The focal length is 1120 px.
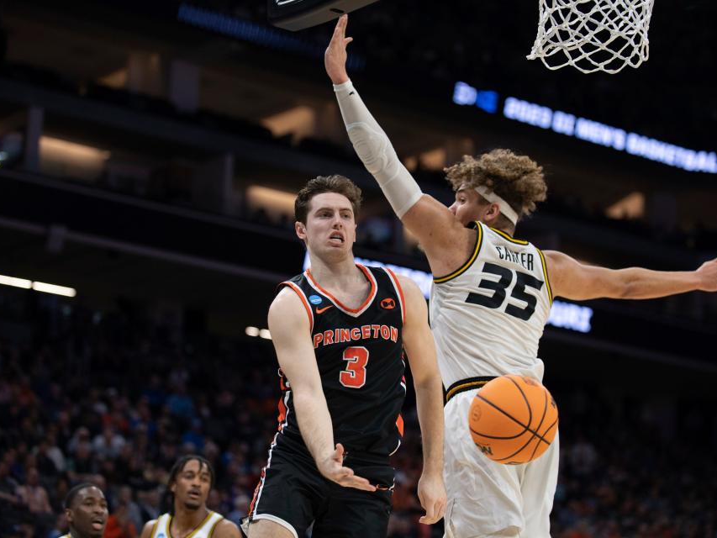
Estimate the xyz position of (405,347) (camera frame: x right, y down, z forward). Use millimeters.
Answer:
(219, 366, 5225)

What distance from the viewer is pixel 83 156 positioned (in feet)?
98.5

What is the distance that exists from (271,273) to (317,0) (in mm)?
20450

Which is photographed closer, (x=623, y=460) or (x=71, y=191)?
(x=71, y=191)

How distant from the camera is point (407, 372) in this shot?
96.6 feet

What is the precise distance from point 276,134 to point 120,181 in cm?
803

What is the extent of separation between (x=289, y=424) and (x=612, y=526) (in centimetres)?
1907

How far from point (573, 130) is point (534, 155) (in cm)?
209

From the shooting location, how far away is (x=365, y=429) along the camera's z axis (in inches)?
195

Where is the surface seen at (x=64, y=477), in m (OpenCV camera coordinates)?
(-3.98, 2.82, 15.19)

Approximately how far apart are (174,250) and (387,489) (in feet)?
67.6

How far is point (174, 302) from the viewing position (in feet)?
96.8

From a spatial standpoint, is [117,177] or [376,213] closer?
[117,177]

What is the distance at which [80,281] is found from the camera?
28238 mm

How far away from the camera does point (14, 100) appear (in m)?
25.9

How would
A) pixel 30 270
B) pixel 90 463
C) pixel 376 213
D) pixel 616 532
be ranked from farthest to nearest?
pixel 376 213 > pixel 30 270 > pixel 616 532 > pixel 90 463

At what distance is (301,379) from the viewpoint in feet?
15.6

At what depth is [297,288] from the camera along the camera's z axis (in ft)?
16.5

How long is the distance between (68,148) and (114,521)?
19.4 m

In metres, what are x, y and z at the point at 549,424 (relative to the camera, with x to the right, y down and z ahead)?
(0.89, 0.73, 5.25)

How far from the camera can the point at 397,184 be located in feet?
18.4

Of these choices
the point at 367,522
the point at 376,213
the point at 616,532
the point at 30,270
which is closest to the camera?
the point at 367,522

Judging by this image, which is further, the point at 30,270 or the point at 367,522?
the point at 30,270
